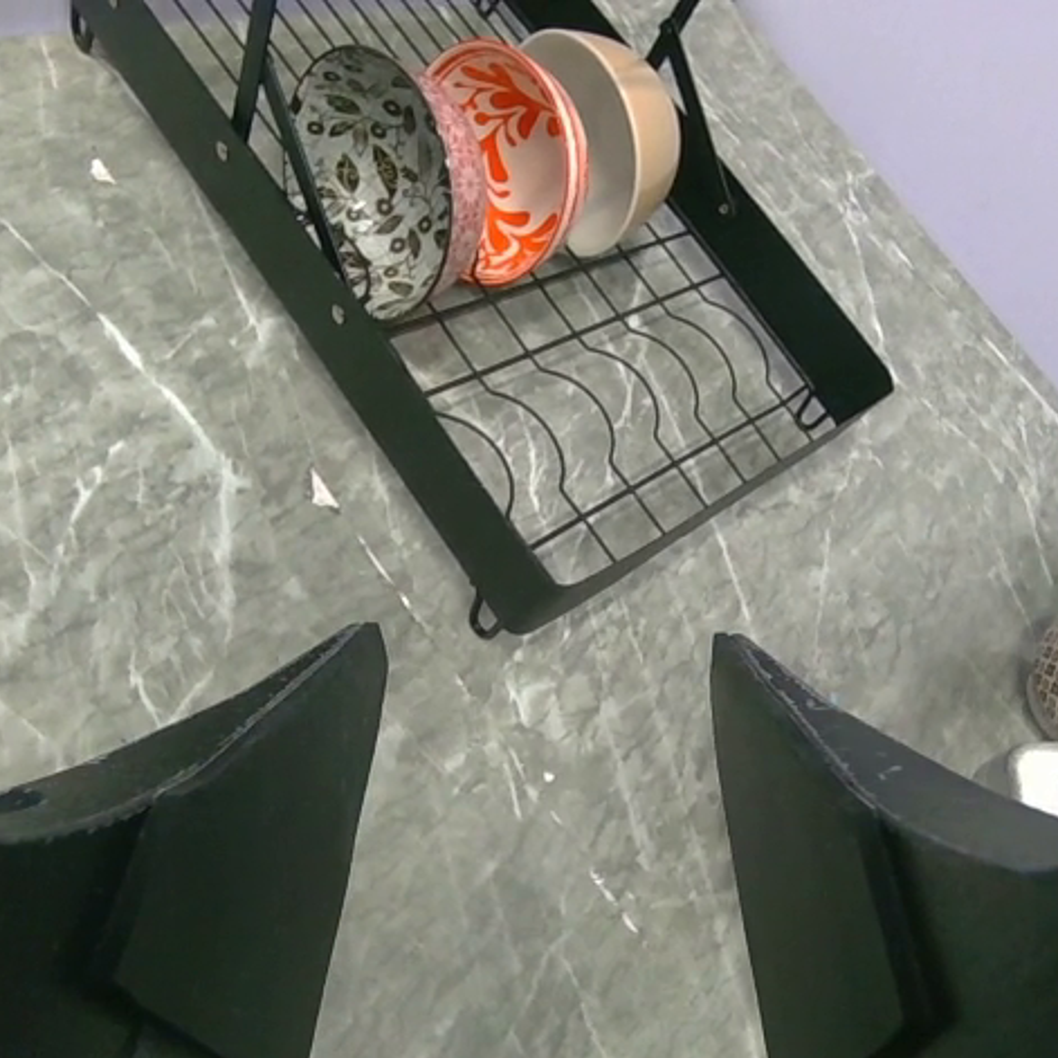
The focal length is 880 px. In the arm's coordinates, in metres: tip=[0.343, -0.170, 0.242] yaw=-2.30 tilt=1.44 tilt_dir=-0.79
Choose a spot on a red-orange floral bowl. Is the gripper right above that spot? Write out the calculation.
Red-orange floral bowl: pixel (522, 113)
Spot straight below the gripper: (317, 876)
Error right in the image ≈ 0.031 m
Error up in the image ≈ 0.370 m
Image right, in the arm's axes = (cos(yaw), sin(yaw)) = (cos(-2.30), sin(-2.30)) = (-0.666, -0.746)
Image up, in the arm's axes = (-sin(yaw), cos(yaw)) = (0.746, -0.666)
Move = error right × image right + error up × image up = 0.031 × (-0.666, -0.746) + 0.370 × (0.746, -0.666) = (0.255, -0.270) m
New position = tip + move = (0.343, -0.170) + (0.255, -0.270) = (0.598, -0.440) m
Distance to move = √(0.255² + (-0.270)²) = 0.371 m
Lined up (within 0.02 m)? 0.371 ≥ 0.02, so no
